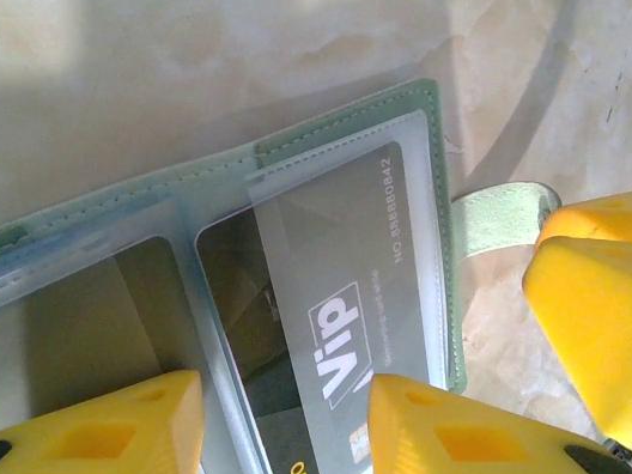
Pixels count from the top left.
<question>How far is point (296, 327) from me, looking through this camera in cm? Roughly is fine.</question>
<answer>10</answer>
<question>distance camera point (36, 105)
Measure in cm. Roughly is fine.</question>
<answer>7</answer>
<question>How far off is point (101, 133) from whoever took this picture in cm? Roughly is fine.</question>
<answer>8</answer>
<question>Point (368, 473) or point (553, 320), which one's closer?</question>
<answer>point (553, 320)</answer>
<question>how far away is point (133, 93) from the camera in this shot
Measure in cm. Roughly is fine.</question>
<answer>8</answer>
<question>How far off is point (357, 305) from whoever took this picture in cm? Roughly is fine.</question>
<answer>12</answer>
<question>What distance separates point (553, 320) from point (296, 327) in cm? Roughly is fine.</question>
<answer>6</answer>
